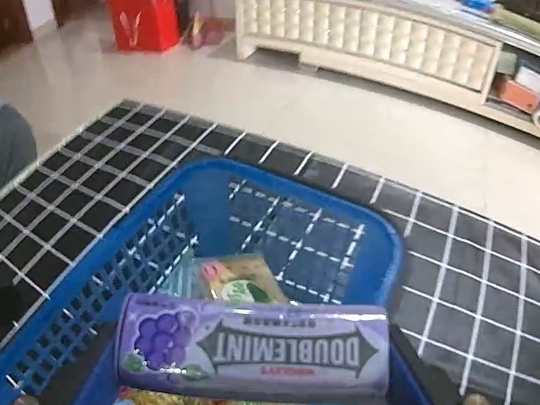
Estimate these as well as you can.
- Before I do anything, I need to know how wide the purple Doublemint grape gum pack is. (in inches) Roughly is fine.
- 1 inch.
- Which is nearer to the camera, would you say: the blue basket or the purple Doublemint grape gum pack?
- The purple Doublemint grape gum pack.
